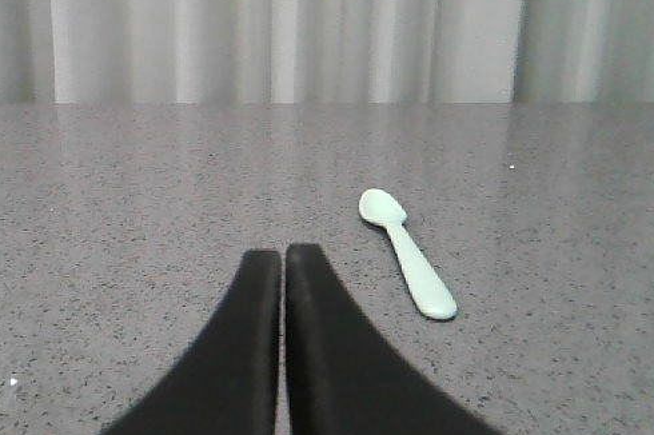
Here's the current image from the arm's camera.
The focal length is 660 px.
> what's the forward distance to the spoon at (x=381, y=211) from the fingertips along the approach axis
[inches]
12.5 in.
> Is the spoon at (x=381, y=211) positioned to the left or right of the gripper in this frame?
Right.
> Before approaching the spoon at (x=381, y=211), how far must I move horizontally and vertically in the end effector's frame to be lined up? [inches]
Right by 3.1 in, down by 6.4 in.
